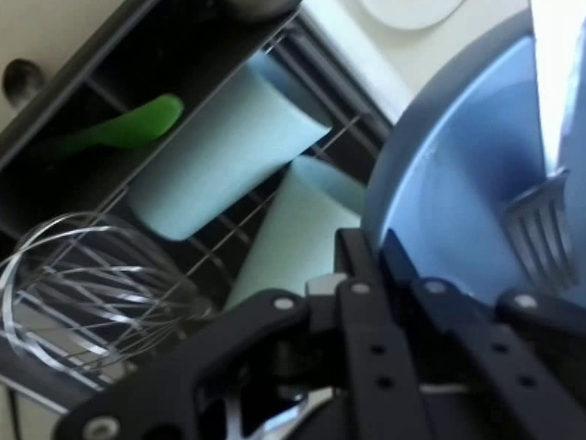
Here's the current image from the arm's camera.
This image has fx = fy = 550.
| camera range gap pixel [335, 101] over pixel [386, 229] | 27.3 centimetres. |
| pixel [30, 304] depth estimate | 44.2 centimetres. |
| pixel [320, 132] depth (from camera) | 34.5 centimetres. |
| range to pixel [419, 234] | 19.8 centimetres. |
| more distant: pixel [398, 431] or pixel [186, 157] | Pixel [186, 157]. |
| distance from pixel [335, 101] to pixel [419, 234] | 24.9 centimetres. |
